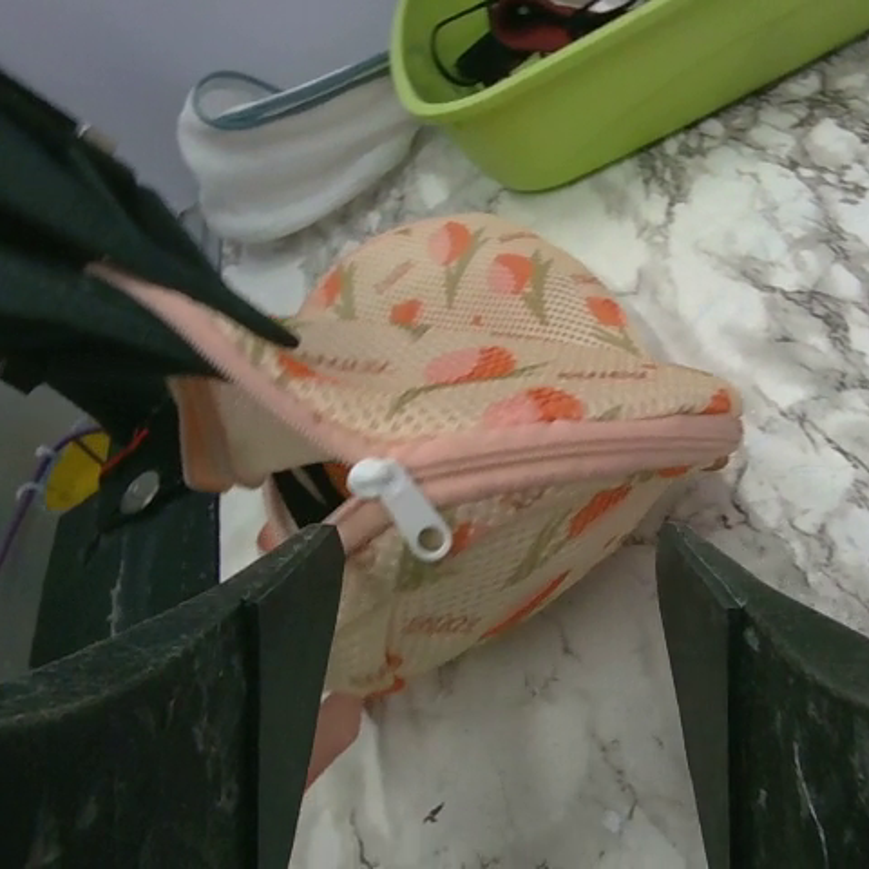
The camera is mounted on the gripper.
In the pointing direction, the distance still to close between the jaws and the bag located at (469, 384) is 4.3 cm.
